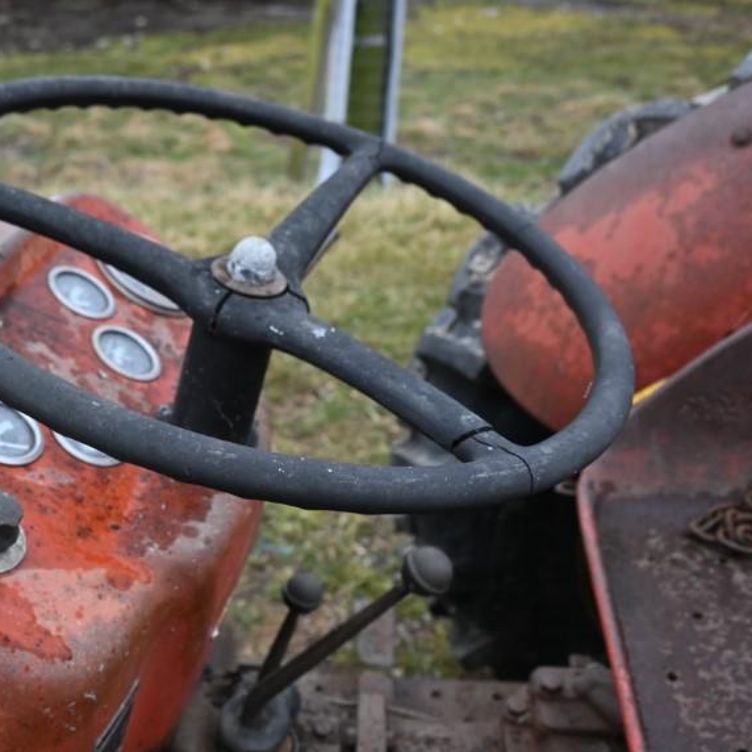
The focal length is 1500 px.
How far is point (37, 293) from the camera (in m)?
0.97
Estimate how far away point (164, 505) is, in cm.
87.4
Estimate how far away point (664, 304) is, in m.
1.04
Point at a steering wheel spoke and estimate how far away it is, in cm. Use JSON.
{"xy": [75, 232], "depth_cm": 83.7}
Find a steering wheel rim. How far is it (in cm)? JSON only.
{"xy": [229, 309], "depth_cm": 76.6}
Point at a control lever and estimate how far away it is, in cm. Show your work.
Pixel: (275, 682)
Edges: (221, 747), (431, 546)
Size in pixels = √((431 − 221)² + (747 − 546)²) = 291 px
Actual size ≈ 18.9 cm
Distance = focal length × actual size ÷ size in pixels = 1500 × 18.9 ÷ 291 = 97.4 cm
